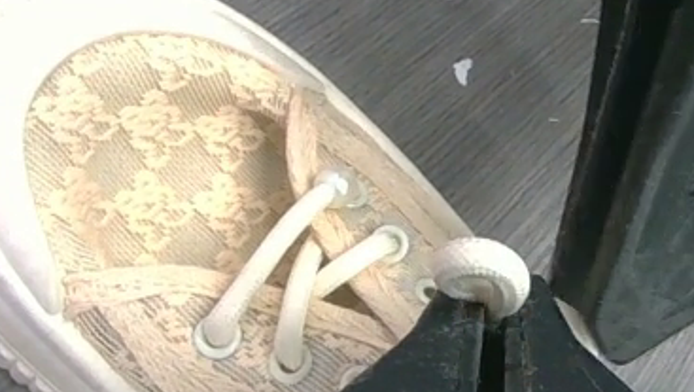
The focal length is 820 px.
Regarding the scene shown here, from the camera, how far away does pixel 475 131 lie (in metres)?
0.267

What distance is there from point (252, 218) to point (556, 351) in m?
0.111

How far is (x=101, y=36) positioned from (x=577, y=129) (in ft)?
0.550

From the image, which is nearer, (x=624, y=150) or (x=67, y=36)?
(x=624, y=150)

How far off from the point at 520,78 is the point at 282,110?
115 mm

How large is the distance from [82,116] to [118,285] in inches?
1.42

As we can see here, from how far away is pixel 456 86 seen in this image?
0.270 metres

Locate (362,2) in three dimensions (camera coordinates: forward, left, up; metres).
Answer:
(0.265, -0.006, 0.062)

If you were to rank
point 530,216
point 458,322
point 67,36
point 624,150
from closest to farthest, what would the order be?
point 458,322 < point 624,150 < point 67,36 < point 530,216

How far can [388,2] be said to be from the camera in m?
0.270

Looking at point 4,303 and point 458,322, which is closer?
point 458,322

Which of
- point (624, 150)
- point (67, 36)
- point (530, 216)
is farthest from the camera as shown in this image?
point (530, 216)

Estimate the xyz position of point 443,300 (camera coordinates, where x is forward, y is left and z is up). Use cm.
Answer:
(12.7, -1.5, -1.6)

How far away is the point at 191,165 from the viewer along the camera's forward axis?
0.640 ft

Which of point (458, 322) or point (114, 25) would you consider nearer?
point (458, 322)

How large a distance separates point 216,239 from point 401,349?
0.316 ft

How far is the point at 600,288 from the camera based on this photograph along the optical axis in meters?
0.145

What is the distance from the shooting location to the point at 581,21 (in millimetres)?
298

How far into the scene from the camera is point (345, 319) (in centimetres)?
17.4

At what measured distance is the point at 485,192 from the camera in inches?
10.30

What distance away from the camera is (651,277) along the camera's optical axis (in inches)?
5.59

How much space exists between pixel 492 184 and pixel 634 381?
82mm

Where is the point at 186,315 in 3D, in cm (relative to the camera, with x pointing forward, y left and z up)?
(17.0, 3.0, -2.3)
